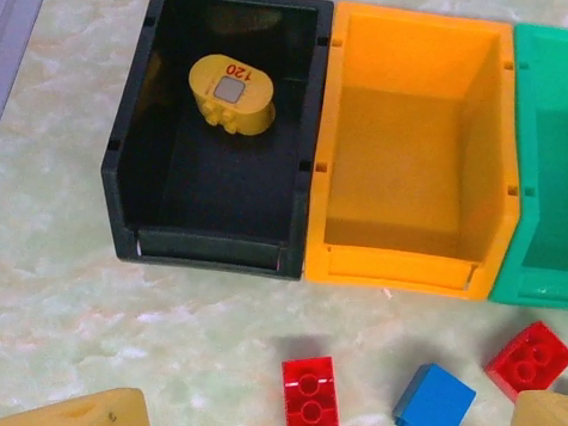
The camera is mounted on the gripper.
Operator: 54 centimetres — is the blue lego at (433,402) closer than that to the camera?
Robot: yes
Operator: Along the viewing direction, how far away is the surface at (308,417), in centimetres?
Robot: 28.1 centimetres
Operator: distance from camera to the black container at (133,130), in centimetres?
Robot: 29.4 centimetres
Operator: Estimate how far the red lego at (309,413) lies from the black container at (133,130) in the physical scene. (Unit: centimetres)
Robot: 20.3 centimetres
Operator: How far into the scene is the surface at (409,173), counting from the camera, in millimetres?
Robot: 354 millimetres
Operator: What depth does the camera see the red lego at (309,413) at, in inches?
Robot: 11.1 inches
